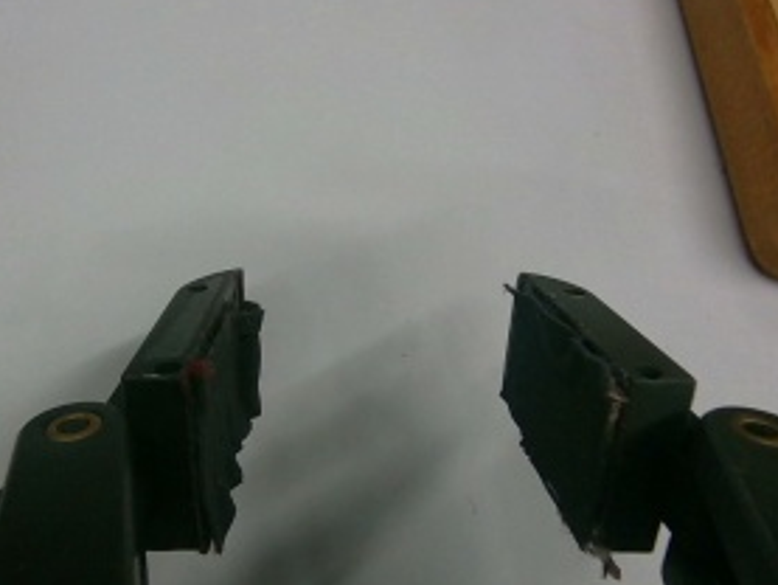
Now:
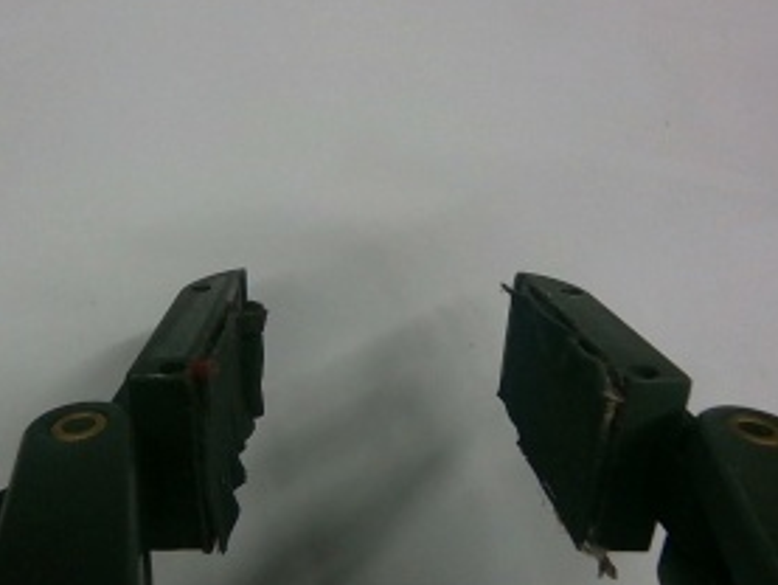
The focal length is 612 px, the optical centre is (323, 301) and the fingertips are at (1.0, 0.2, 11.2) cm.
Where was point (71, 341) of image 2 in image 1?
[51, 349]
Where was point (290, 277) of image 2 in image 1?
[281, 281]
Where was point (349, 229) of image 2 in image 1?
[334, 235]
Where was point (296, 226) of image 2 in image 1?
[282, 232]
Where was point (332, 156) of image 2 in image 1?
[312, 163]
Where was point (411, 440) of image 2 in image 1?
[401, 444]
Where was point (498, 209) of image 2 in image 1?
[469, 216]
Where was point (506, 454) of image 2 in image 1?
[493, 458]
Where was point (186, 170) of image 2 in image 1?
[167, 177]
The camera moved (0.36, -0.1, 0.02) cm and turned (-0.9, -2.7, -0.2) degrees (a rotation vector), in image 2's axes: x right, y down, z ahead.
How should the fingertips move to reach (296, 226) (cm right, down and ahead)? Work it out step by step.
Same point in image 1: (282, 232)
Lens distortion: small
With the camera's turn undone = (282, 232) rotated by (0.9, 2.7, 0.2) degrees = (311, 222)
Shift in x = 311 - 296 = 15 px
Pixels from centre = 311 - 323 = -12 px
Depth = (focal length * move right - pixels from centre * move ahead) / shift = (612 * 0.36 - (-12) * 0.02) / 15 = (220.32 - (-0.24)) / 15 = 220.56 / 15 = 14.7 cm
Right of the camera = (x - centre x) * depth / focal length = (296 - 323) * 14.7 / 612 = -0.6 cm
Down from the camera = (y - centre y) * depth / focal length = (226 - 301) * 14.7 / 612 = -1.8 cm
From the fingertips = (right, down, depth) - fingertips = (-0.6, -1.8, 14.7) - (1.0, 0.2, 11.2) = (-1.6, -2.0, 3.5) cm
Is that point where the fingertips would close? no
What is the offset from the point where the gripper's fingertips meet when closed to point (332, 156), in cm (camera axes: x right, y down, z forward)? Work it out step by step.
Same point in image 1: (312, 163)
Lens distortion: small
With the camera's turn undone = (312, 163) rotated by (0.9, 2.7, 0.2) degrees = (341, 153)
Shift in x = 341 - 332 = 9 px, too small to triangulate
Depth: about 15.0 cm
Right of the camera = (x - centre x) * depth / focal length = (332 - 323) * 15.0 / 612 = 0.2 cm
Down from the camera = (y - centre y) * depth / focal length = (156 - 301) * 15.0 / 612 = -3.6 cm
From the fingertips = (right, down, depth) - fingertips = (0.2, -3.6, 15.0) - (1.0, 0.2, 11.2) = (-0.8, -3.8, 3.8) cm
Is that point where the fingertips would close? no
